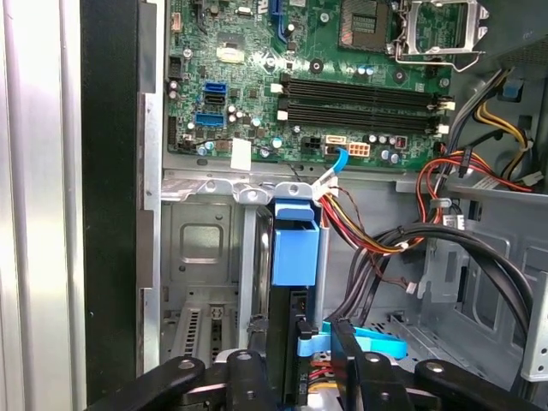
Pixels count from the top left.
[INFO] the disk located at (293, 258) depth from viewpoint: 6.2 inches
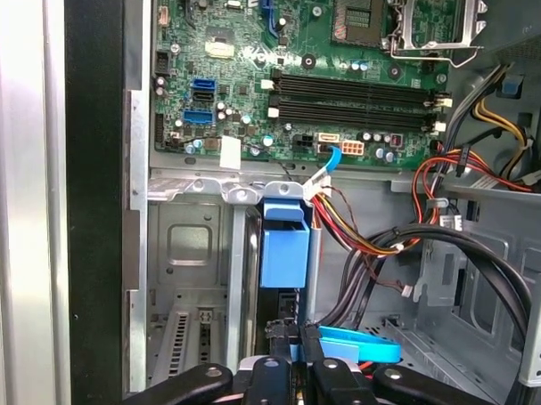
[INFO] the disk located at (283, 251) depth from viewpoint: 6.2 inches
